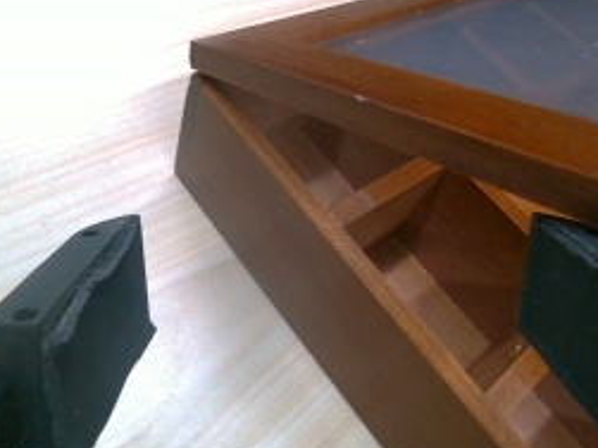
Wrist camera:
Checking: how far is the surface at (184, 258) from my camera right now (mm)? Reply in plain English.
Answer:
The camera is separated from the surface at (184, 258) by 187 mm.
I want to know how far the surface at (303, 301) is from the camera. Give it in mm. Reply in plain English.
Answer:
Seen from the camera, the surface at (303, 301) lies at a depth of 174 mm.
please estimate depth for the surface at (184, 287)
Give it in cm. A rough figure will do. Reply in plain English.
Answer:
The range from the camera to the surface at (184, 287) is 18 cm.
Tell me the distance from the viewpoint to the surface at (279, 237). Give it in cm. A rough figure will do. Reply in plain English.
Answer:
The camera is separated from the surface at (279, 237) by 17 cm.
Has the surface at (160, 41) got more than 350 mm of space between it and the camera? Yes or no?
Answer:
no
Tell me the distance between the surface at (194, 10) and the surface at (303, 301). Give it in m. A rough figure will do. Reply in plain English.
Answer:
A straight line from the surface at (194, 10) to the surface at (303, 301) would be 0.17 m long.
